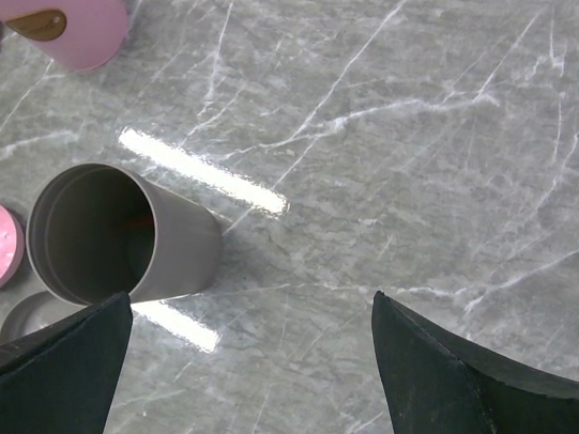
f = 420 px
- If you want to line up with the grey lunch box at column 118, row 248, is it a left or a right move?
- left
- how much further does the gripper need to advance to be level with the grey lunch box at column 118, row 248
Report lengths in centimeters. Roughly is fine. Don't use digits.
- nineteen centimetres
